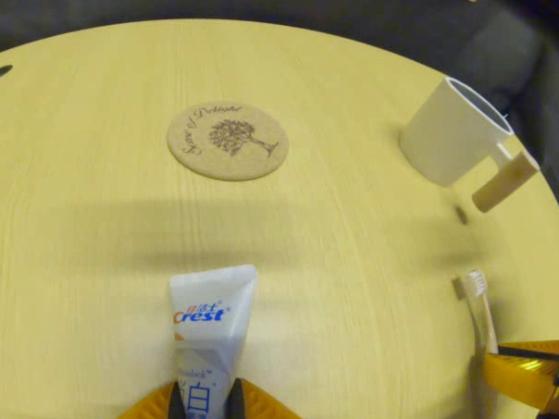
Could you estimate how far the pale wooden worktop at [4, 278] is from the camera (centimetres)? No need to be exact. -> 13 cm.
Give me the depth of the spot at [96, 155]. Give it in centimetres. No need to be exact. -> Roughly 21 cm from the viewpoint.
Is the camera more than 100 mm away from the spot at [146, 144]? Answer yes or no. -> yes
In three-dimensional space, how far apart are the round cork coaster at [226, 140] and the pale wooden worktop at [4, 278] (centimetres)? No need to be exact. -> It comes to 22 cm.
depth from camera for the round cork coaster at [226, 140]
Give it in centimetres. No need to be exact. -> I'd estimate 25 cm.
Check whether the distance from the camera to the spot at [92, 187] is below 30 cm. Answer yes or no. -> yes
